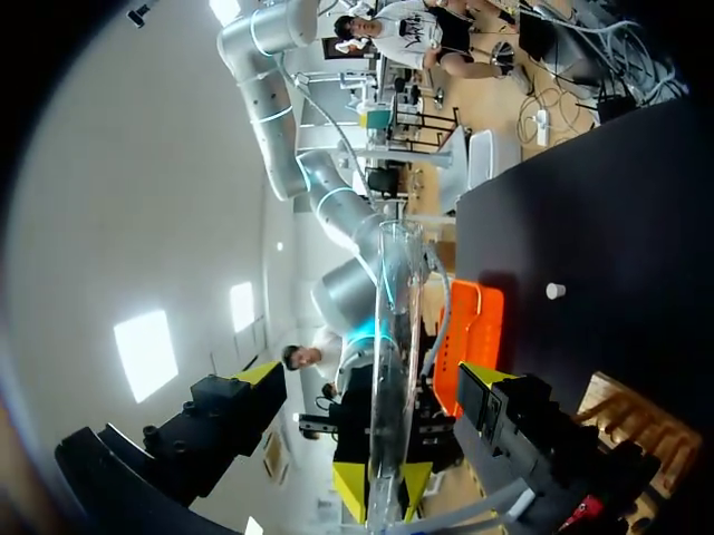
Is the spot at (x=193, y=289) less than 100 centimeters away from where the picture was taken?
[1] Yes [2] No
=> [2]
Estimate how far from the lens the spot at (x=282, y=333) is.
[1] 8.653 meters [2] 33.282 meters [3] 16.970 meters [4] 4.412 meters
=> [4]
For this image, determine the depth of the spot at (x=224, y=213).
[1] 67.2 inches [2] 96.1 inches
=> [2]
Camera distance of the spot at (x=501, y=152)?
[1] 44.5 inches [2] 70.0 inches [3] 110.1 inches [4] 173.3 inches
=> [1]
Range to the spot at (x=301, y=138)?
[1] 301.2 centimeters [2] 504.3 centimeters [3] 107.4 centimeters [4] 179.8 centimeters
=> [2]
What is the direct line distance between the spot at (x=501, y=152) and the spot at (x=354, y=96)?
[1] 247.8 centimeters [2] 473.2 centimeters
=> [2]
